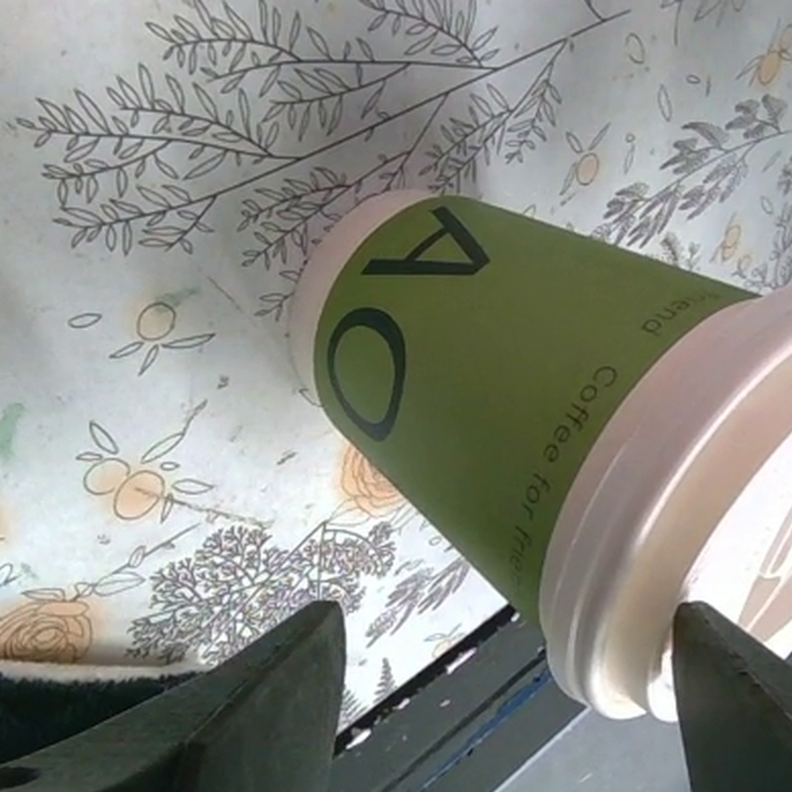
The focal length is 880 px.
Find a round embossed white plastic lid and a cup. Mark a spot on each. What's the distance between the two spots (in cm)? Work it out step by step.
Round embossed white plastic lid: pixel (750, 453), depth ~ 13.3 cm
Cup: pixel (636, 426), depth ~ 13.6 cm
Offset across the image ~ 1.7 cm
Depth offset = 13.6 - 13.3 = 0.3 cm
Straight-line distance = sqrt(offset across the image**2 + depth offset**2) = sqrt(1.7**2 + 0.3**2) = 1.7 cm
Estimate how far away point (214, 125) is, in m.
0.168
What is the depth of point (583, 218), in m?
0.263
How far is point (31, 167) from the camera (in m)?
0.149
